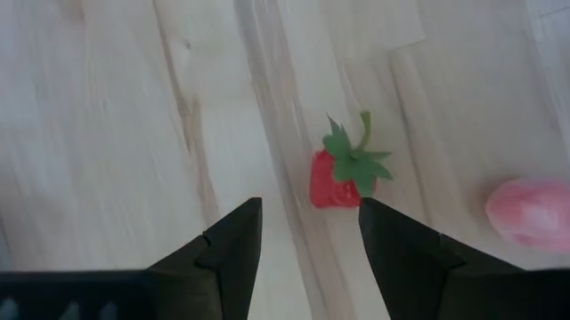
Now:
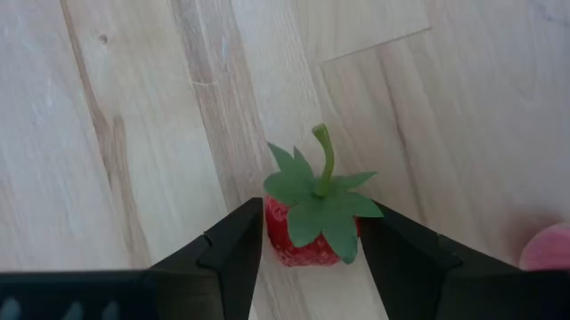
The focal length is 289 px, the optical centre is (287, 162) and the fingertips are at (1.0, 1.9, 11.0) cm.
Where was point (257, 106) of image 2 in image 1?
[298, 91]
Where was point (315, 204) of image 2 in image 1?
[350, 162]
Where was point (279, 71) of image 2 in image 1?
[314, 68]
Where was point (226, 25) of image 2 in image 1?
[277, 36]
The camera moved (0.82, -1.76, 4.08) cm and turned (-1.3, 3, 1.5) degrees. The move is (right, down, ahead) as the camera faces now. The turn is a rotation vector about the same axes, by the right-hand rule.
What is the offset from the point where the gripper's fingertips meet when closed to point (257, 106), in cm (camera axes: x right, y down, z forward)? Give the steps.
Match in image 1: (298, 91)
Lens distortion: small
With the camera's turn undone = (298, 91) rotated by (1.3, -3, -1.5) degrees = (281, 84)
Disparity in x = 281 - 257 = 24 px
Pixels from centre = 281 - 287 = -6 px
Depth = (focal length * move right - pixels from centre * move ahead) / disparity = (289 * 0.82 - (-6) * 4.08) / 24 = (236.98 - (-24.48)) / 24 = 261.46 / 24 = 10.9 cm
Right of the camera = (x - centre x) * depth / focal length = (257 - 287) * 10.9 / 289 = -1.1 cm
Down from the camera = (y - centre y) * depth / focal length = (106 - 162) * 10.9 / 289 = -2.1 cm
From the fingertips = (right, down, depth) - fingertips = (-1.1, -2.1, 10.9) - (1.0, 1.9, 11.0) = (-2.1, -4.0, -0.1) cm
Would closing now pinch that exact spot? no
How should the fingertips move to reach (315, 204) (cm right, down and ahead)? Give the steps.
Match in image 1: (350, 162)
Lens distortion: small
With the camera's turn undone = (350, 162) rotated by (1.3, -3, -1.5) degrees = (334, 154)
Disparity in y = 154 - 204 = -50 px
Pixels from centre = 154 - 162 = -8 px
Depth = (focal length * move down - pixels from centre * move ahead) / disparity = (289 * (-1.76) - (-8) * 4.08) / (-50) = (-508.64 - (-32.64)) / (-50) = -476 / (-50) = 9.5 cm
Right of the camera = (x - centre x) * depth / focal length = (315 - 287) * 9.5 / 289 = 0.9 cm
Down from the camera = (y - centre y) * depth / focal length = (204 - 162) * 9.5 / 289 = 1.4 cm
From the fingertips = (right, down, depth) - fingertips = (0.9, 1.4, 9.5) - (1.0, 1.9, 11.0) = (-0.1, -0.5, -1.5) cm
Would closing now pinch that exact spot? yes
